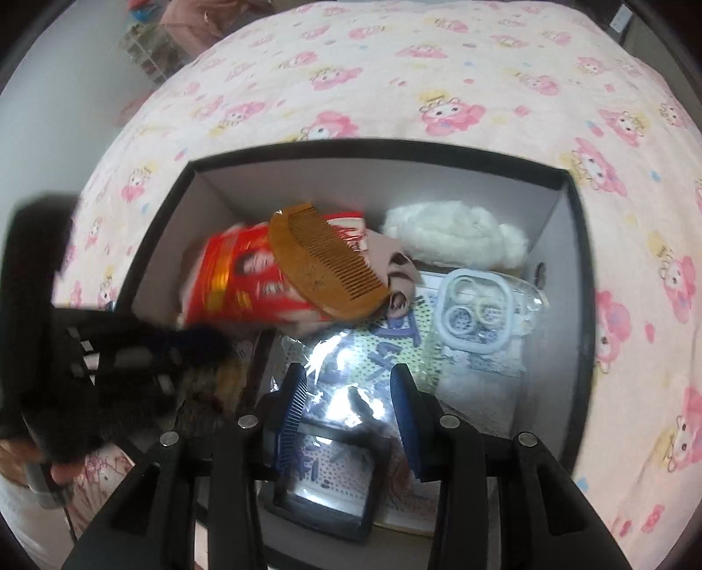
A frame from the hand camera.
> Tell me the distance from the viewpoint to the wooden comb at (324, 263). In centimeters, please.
16.9 cm.
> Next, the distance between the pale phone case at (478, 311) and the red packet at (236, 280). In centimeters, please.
15.6 cm.
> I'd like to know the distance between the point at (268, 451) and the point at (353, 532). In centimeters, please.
11.6 cm.
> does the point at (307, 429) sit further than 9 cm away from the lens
Yes.
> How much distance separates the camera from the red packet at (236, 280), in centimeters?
17.0 cm.
